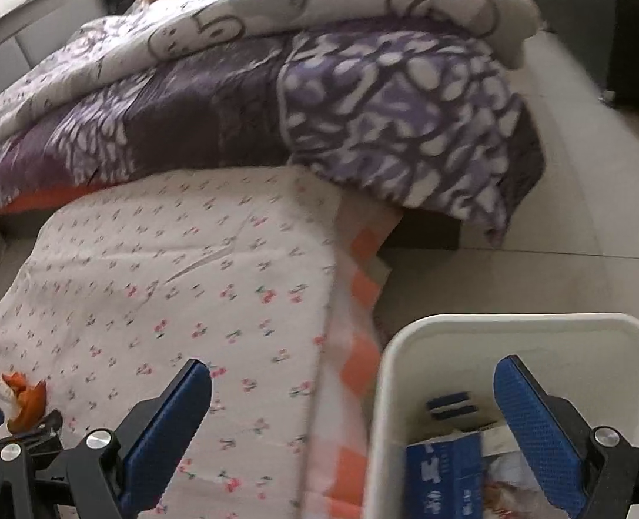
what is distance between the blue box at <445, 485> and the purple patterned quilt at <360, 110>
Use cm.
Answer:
Approximately 39.7 cm.
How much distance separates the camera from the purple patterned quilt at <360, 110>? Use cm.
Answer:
Approximately 36.6 cm.
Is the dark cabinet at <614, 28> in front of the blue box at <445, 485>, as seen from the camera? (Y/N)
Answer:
N.
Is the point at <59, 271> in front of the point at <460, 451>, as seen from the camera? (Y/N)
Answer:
N.
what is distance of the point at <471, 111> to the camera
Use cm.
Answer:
Approximately 34.0 cm.
